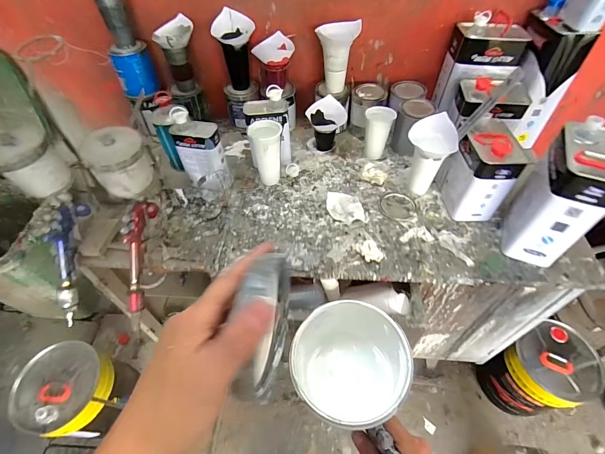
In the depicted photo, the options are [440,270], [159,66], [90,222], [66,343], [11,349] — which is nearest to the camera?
[440,270]

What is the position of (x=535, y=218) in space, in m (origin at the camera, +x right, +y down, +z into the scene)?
(0.468, -0.018, 0.654)

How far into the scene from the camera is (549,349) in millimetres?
1074

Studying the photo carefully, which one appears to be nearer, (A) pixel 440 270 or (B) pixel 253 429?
(A) pixel 440 270

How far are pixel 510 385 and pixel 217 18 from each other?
1.467 m

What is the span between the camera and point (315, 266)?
2.435 ft

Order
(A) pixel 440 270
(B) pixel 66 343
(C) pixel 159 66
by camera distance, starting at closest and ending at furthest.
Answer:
(A) pixel 440 270 → (C) pixel 159 66 → (B) pixel 66 343

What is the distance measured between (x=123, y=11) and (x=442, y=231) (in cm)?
98.3

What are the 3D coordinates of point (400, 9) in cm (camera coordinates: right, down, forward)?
(25.6, -56.8, 84.8)

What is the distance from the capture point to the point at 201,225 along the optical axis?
819 millimetres

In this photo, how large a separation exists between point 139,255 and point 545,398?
4.085ft

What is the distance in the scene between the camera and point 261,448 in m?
1.197

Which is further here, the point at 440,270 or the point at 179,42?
the point at 179,42

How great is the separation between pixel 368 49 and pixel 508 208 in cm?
58.0

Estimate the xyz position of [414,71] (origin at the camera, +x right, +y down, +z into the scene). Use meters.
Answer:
(0.335, -0.464, 0.972)

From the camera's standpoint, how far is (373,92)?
92.8 cm

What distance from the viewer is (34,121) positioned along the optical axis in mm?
1112

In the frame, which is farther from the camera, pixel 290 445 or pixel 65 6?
pixel 290 445

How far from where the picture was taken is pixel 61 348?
1.121 m

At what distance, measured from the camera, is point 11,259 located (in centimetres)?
103.8

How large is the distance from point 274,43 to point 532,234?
2.643 feet

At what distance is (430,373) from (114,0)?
159.0 centimetres

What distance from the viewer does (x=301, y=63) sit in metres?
0.976
